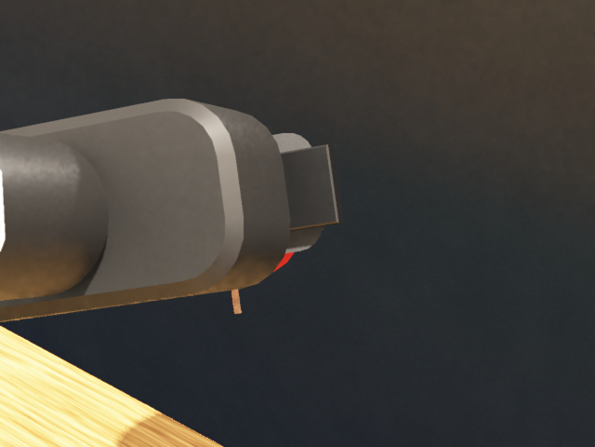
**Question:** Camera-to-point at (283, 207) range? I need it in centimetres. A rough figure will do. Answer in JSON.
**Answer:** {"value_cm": 35}

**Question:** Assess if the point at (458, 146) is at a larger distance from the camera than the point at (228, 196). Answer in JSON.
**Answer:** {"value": true}

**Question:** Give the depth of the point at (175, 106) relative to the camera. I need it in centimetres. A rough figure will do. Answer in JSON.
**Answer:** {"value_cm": 33}

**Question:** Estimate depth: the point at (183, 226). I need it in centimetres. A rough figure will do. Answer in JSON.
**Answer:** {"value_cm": 32}

